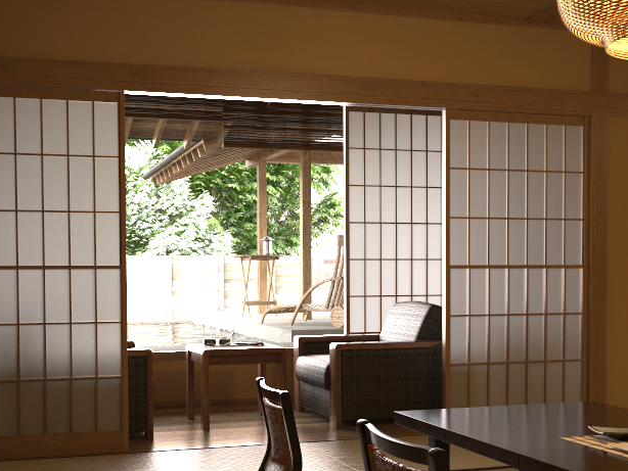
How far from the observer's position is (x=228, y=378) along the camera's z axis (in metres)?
6.69

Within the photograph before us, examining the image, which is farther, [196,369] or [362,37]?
[196,369]

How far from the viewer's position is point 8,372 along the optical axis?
7.76 meters

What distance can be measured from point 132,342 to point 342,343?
1403 mm

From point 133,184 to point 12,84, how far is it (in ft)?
41.8

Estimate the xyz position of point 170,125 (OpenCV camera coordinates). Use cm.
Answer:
(-128, -98, 815)

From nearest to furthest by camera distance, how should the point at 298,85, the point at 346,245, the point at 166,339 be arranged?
1. the point at 298,85
2. the point at 346,245
3. the point at 166,339

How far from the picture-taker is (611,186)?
584 centimetres

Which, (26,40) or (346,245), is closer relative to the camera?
(26,40)

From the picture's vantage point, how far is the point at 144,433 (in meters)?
5.25

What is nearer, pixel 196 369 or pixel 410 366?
pixel 410 366

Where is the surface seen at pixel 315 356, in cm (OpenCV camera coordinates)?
(1, 81, 607)

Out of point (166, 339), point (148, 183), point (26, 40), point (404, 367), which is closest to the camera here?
point (26, 40)

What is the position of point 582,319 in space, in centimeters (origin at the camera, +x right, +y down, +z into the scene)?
(169, 53, 576)

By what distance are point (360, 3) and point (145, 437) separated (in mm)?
2803

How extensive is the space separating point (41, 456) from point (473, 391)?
4619mm

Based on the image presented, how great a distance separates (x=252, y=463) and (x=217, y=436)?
2.66 ft

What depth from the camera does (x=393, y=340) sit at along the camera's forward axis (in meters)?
6.18

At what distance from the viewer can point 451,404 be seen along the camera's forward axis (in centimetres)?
807

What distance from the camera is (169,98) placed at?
671 centimetres

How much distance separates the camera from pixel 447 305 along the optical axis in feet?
17.9

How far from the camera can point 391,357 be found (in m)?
5.68

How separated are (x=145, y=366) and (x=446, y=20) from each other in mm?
2692
